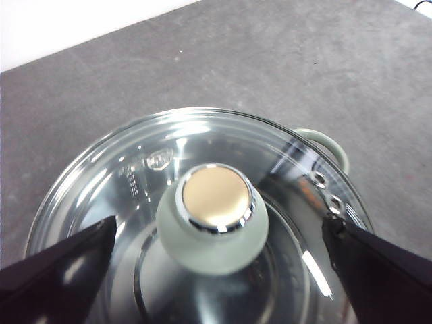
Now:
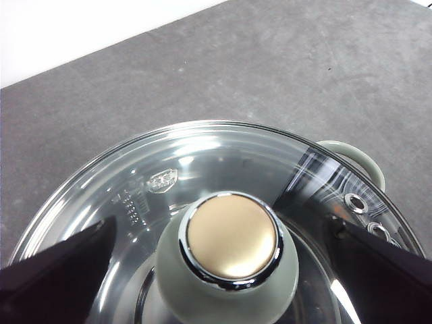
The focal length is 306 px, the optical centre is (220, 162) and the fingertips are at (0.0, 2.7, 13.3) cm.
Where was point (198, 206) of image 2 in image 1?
[192, 173]
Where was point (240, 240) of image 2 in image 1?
[223, 199]
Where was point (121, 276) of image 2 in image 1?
[126, 235]
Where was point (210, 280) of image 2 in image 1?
[201, 227]
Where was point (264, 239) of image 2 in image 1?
[242, 198]
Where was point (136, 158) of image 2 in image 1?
[136, 138]
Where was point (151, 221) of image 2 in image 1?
[150, 192]
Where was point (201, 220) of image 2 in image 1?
[194, 184]
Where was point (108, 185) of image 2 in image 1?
[114, 160]
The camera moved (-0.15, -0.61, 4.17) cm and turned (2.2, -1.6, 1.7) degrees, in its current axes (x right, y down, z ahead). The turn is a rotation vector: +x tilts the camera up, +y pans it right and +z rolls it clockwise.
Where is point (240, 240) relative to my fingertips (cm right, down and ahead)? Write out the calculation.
Match in image 1: (223, 199)
Lens distortion: small
With the camera's turn undone = (223, 199) rotated by (-2.2, 1.6, -1.7) degrees = (233, 211)
Shift in y = 211 - 240 = -29 px
Pixels from centre = 211 - 162 = 49 px
Depth = (focal length × move down - pixels from centre × move ahead) / shift = (306 × (-0.61) - 49 × 4.17) / (-29) = (-186.66 - 204.33) / (-29) = -390.99 / (-29) = 13.5 cm
Right of the camera = (x - centre x) × depth / focal length = (240 - 220) × 13.5 / 306 = 0.9 cm
Down from the camera = (y - centre y) × depth / focal length = (240 - 162) × 13.5 / 306 = 3.4 cm
From the fingertips = (right, down, depth) - fingertips = (0.9, 3.4, 13.5) - (0.0, 2.7, 13.3) = (0.9, 0.7, 0.2) cm
Between the fingers? yes
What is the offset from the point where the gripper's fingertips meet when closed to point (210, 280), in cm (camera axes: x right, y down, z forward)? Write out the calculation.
Match in image 1: (201, 227)
Lens distortion: small
With the camera's turn undone = (201, 227) rotated by (-2.2, 1.6, -1.7) degrees = (212, 240)
Shift in y = 240 - 280 = -40 px
Pixels from centre = 240 - 162 = 78 px
Depth = (focal length × move down - pixels from centre × move ahead) / shift = (306 × (-0.61) - 78 × 4.17) / (-40) = (-186.66 - 325.26) / (-40) = -511.92 / (-40) = 12.8 cm
Right of the camera = (x - centre x) × depth / focal length = (210 - 220) × 12.8 / 306 = -0.4 cm
Down from the camera = (y - centre y) × depth / focal length = (280 - 162) × 12.8 / 306 = 4.9 cm
From the fingertips = (right, down, depth) - fingertips = (-0.4, 4.9, 12.8) - (0.0, 2.7, 13.3) = (-0.4, 2.2, -0.5) cm
Between the fingers? no
